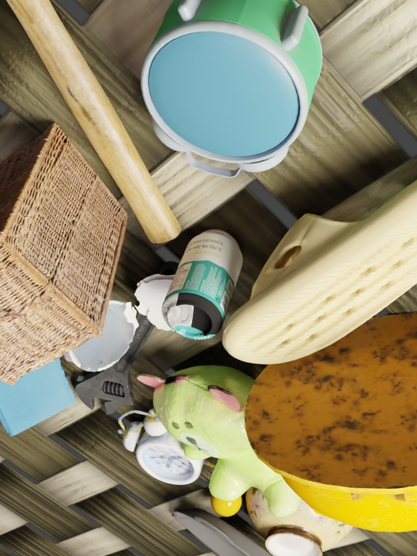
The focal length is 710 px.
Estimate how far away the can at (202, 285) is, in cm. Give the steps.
Edge pixels: (224, 231), (184, 337)
Real size ≈ 10.2 cm
Size in the image = √((224 - 184)² + (337 - 231)²) = 113 px
Distance = focal length × real size / size in the image = 710 × 10.2 / 113 = 64.1 cm
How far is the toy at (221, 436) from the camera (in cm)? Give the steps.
Edge pixels: (137, 377), (297, 510)
Real size ≈ 22.7 cm
Size in the image = √((297 - 137)² + (510 - 377)²) = 208 px
Distance = focal length × real size / size in the image = 710 × 22.7 / 208 = 77.5 cm
